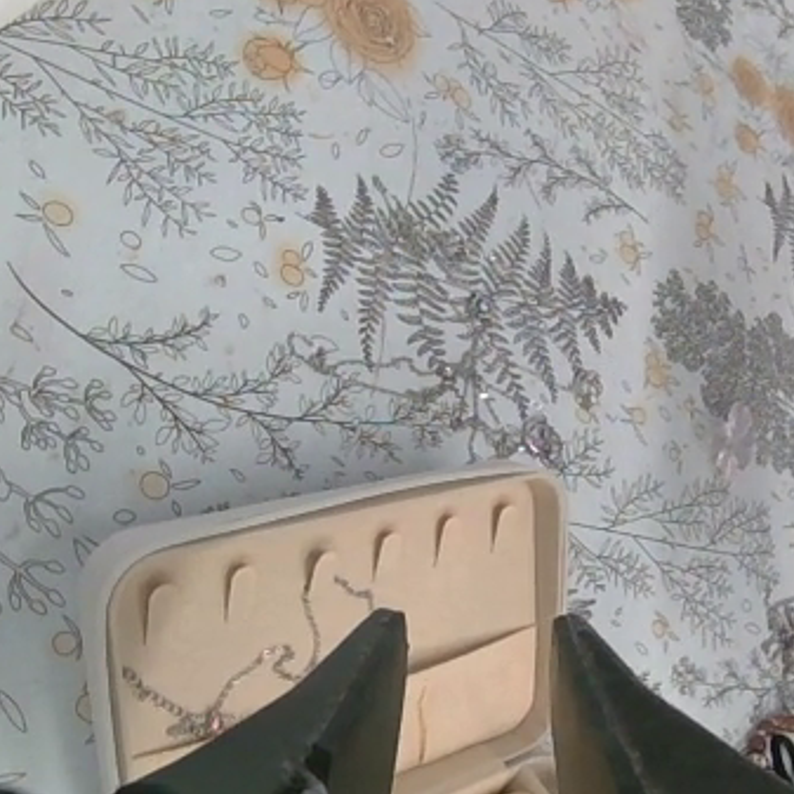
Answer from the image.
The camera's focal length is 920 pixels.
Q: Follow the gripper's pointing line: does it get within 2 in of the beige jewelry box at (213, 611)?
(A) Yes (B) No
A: B
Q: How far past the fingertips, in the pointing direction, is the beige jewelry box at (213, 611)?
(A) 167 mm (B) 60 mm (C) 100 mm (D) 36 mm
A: B
